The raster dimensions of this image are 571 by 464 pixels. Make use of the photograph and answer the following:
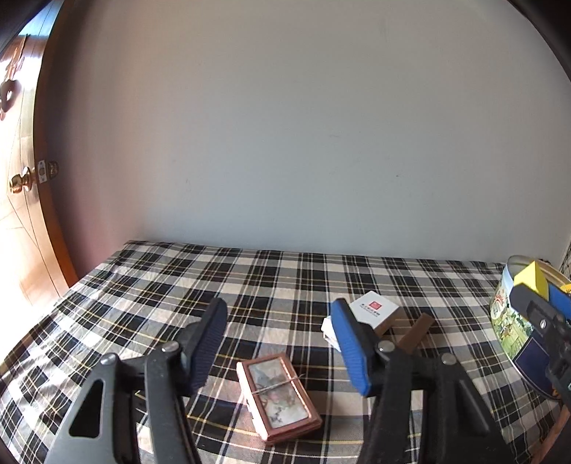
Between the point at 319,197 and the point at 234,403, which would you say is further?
the point at 319,197

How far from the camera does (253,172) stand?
345 millimetres

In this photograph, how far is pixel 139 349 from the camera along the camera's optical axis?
164mm

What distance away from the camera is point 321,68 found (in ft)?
0.895

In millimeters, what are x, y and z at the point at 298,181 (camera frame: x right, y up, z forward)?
(21, 78, 342)

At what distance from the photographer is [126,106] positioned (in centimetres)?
31.3

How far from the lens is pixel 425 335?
189 millimetres

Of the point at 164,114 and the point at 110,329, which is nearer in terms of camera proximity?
the point at 110,329

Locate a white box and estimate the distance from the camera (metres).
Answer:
[375, 311], 0.197 metres

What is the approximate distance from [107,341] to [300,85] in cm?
42.0

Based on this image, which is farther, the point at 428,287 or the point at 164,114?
the point at 164,114

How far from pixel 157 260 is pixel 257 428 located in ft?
0.999

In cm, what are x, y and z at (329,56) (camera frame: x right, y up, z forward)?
(7.0, 27.2, 26.3)

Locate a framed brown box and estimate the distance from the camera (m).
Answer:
[280,397], 0.125 m

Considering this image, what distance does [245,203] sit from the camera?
363 millimetres

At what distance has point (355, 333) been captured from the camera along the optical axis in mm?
81

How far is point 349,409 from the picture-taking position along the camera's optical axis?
0.125m

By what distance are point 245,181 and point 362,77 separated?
254mm

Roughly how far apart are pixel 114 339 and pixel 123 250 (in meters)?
0.240
